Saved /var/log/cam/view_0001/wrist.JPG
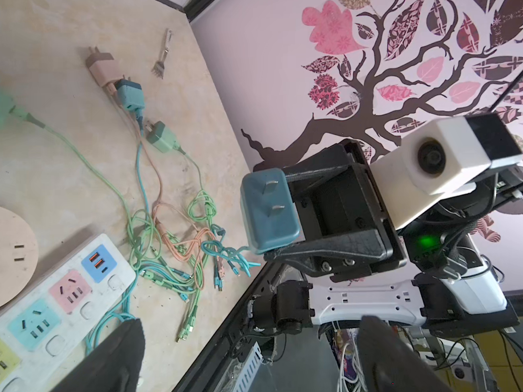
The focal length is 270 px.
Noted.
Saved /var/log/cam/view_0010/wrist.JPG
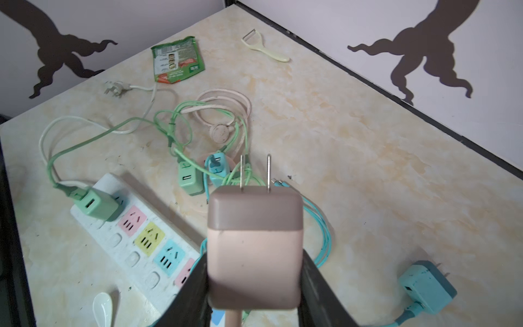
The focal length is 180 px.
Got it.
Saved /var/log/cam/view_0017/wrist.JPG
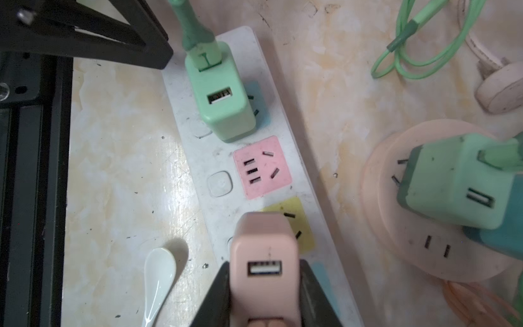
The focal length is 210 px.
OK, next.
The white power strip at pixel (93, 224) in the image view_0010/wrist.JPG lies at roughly 11 inches from the camera.
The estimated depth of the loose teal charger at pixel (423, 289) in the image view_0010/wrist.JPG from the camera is 9 inches.
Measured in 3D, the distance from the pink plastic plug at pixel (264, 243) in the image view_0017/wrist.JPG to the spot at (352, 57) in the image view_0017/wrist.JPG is 7 inches.
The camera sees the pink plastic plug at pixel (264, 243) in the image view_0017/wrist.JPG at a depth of 3 inches.
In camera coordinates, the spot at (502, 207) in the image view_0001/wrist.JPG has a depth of 26 inches.
